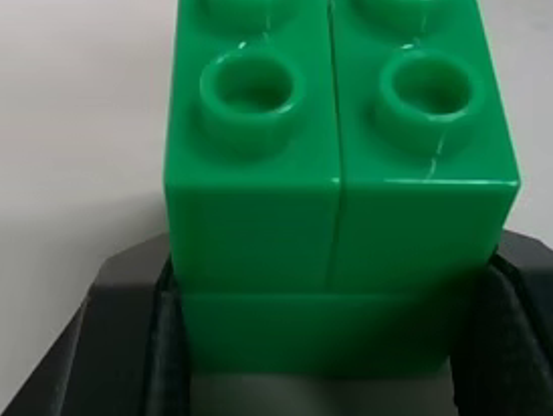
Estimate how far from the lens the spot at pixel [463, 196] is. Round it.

7 centimeters or so.

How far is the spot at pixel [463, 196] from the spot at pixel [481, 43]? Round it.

Around 2 centimeters, point to point.

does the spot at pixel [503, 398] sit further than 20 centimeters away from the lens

Nope.

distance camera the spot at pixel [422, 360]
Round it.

9 centimeters or so.

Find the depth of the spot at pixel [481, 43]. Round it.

Estimated at 9 centimeters.

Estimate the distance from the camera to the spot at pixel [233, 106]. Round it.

Looks like 8 centimeters.

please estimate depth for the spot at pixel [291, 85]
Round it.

Estimated at 8 centimeters.

